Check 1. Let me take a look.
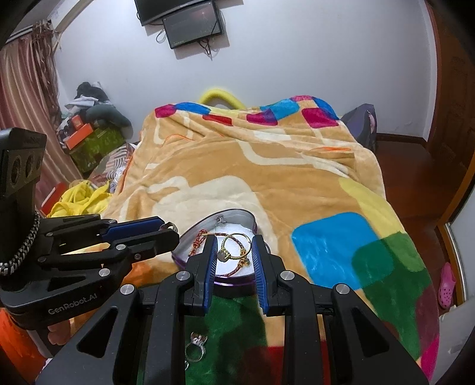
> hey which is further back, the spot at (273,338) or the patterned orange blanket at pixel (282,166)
patterned orange blanket at pixel (282,166)
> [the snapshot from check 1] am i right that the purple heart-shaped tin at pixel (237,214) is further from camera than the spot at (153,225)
yes
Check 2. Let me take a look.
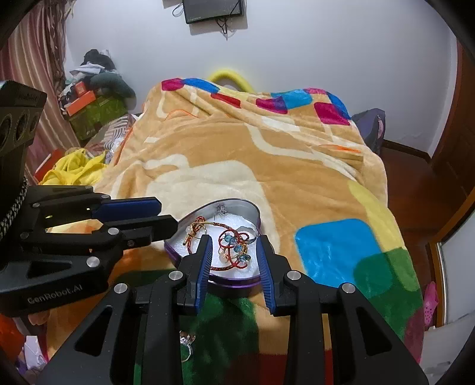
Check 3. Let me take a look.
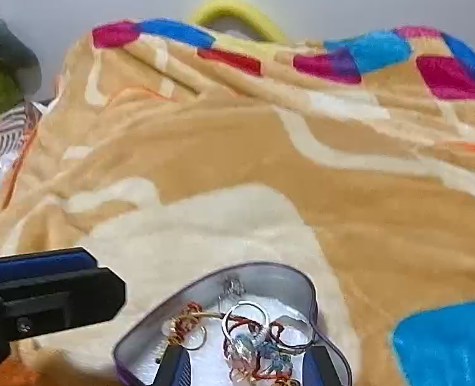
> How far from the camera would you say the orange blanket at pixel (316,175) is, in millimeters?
282
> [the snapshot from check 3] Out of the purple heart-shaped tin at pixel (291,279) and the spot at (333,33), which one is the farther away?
spot at (333,33)
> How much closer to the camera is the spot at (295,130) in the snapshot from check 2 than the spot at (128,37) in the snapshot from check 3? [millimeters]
135
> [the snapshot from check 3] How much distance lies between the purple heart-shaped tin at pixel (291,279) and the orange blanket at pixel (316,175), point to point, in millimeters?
112
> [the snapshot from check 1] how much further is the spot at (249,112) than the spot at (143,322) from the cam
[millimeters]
647
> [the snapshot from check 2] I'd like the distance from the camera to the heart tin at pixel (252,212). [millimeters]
192
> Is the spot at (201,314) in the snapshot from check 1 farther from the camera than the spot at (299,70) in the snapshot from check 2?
no
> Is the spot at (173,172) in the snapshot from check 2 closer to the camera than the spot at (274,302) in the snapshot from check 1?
no
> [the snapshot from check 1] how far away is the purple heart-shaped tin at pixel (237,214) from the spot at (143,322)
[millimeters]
172
